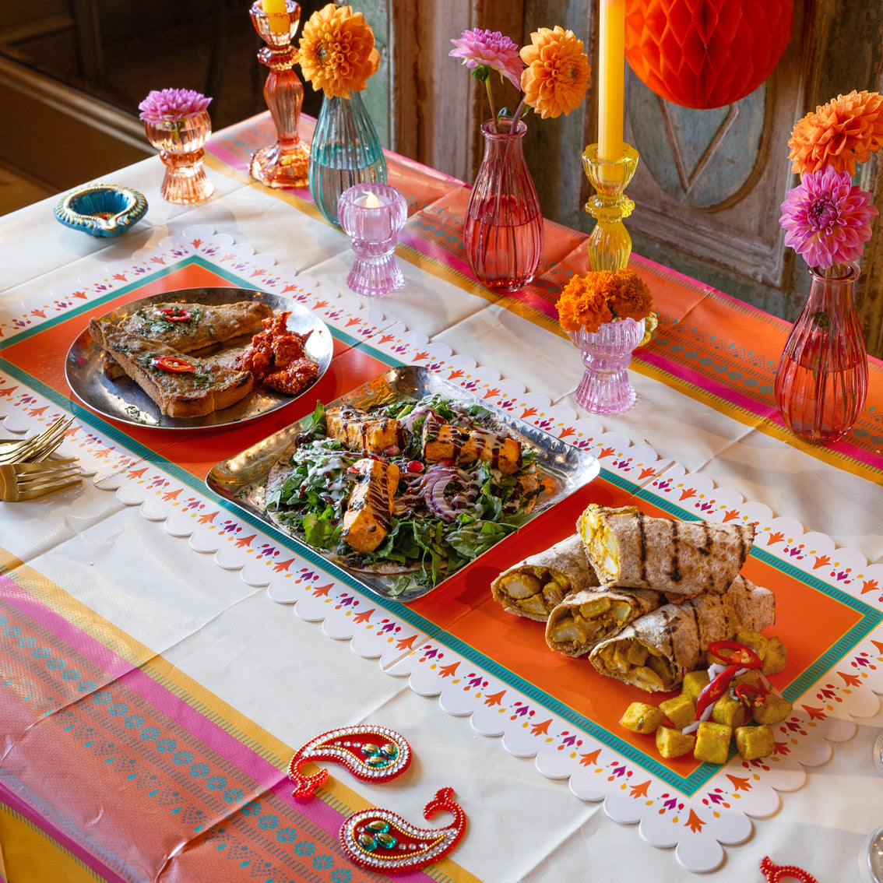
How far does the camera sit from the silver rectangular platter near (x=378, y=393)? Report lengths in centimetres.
132.5
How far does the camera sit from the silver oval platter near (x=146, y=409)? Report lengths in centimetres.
132.8
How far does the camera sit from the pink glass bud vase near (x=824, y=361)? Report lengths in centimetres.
124.4
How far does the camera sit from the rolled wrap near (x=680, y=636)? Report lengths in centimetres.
106.3
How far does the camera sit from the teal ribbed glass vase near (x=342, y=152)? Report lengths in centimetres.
152.7
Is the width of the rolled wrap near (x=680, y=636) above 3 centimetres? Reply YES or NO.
YES
